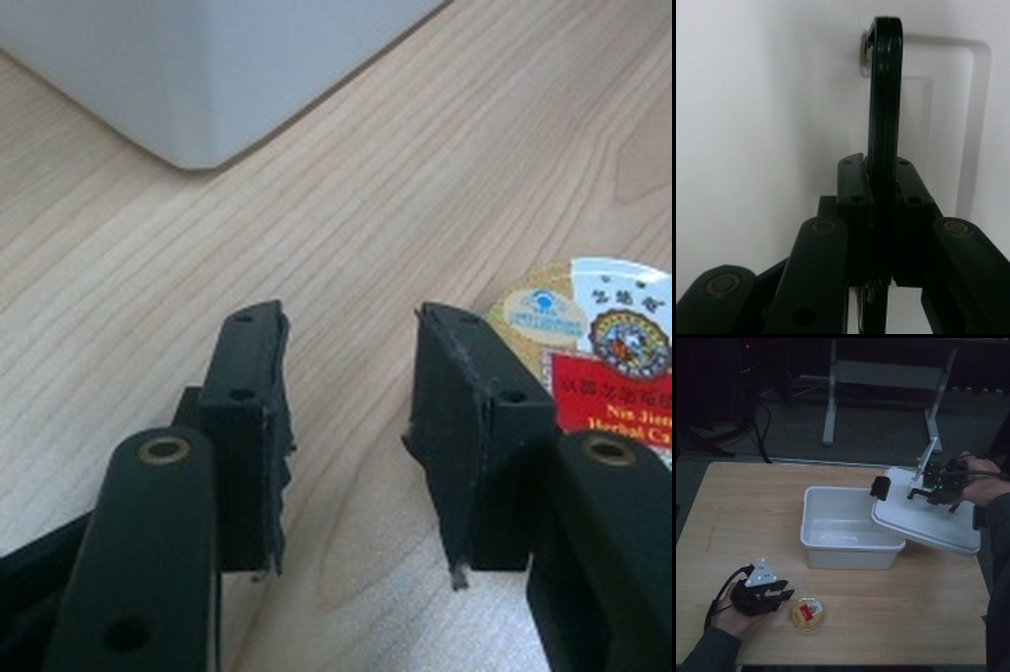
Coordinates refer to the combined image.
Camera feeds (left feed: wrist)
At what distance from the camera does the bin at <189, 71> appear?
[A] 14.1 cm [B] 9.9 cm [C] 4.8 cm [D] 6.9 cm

[A]

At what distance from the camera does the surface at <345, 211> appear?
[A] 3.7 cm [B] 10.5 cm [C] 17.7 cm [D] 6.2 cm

[C]

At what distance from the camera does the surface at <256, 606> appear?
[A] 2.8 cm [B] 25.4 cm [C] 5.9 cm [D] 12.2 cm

[D]

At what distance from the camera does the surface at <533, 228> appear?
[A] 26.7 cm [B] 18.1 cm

[B]

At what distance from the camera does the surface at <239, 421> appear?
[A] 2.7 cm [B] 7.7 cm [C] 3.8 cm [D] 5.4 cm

[B]

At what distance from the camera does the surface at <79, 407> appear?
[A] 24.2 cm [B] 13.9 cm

[B]

